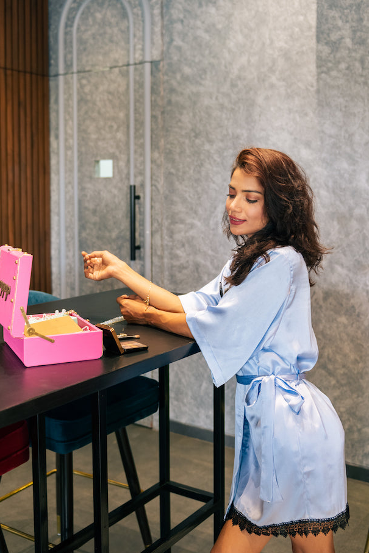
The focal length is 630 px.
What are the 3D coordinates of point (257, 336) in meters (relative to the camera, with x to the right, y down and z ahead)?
(0.20, 0.17, 1.73)

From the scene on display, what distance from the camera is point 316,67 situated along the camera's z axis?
3.27 meters

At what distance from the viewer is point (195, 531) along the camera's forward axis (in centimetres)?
283

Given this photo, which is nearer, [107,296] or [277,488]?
[277,488]

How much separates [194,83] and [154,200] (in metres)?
0.74

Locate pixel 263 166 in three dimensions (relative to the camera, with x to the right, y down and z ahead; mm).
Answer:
(229, -318, 1816)

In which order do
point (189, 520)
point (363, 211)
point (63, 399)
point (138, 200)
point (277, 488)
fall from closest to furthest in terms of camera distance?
1. point (63, 399)
2. point (277, 488)
3. point (189, 520)
4. point (363, 211)
5. point (138, 200)

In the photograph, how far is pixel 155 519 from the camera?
9.66ft

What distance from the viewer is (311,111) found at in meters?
3.30

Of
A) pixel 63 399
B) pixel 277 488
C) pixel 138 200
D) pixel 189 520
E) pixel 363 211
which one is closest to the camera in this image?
pixel 63 399

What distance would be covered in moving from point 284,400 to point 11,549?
1.61 m

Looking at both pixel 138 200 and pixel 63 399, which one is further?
pixel 138 200

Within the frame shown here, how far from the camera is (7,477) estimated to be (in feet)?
11.0

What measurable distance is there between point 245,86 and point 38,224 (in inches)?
67.6

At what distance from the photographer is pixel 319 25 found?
3.24 metres

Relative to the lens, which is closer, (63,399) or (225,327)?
(63,399)

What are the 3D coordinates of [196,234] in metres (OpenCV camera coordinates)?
(0.07, -0.25, 3.80)

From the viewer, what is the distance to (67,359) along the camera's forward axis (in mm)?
1596

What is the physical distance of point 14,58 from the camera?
4048 millimetres

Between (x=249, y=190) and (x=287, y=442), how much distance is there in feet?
2.36

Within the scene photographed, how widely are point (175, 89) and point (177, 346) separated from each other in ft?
7.80

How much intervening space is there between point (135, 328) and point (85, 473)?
103 cm

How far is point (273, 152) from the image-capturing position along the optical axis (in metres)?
1.85
